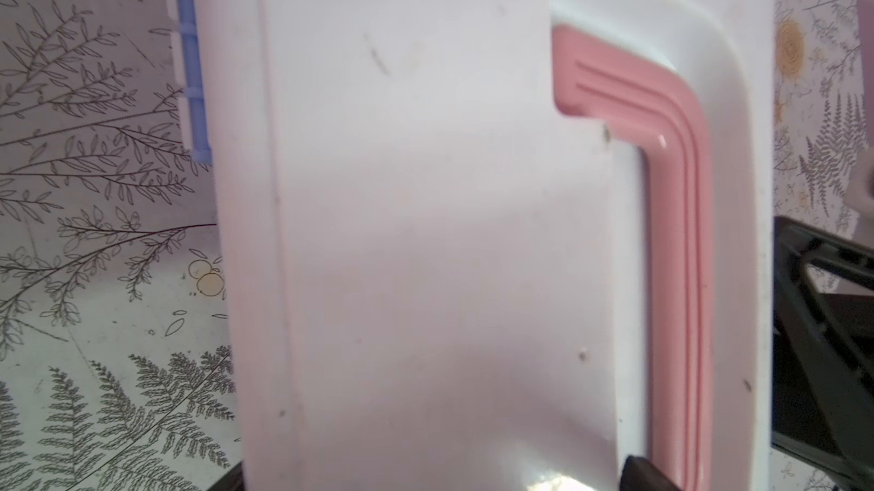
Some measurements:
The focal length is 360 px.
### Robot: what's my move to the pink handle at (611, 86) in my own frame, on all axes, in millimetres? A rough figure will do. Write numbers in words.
thirty-eight millimetres right, eighty-five millimetres up, twenty-nine millimetres forward

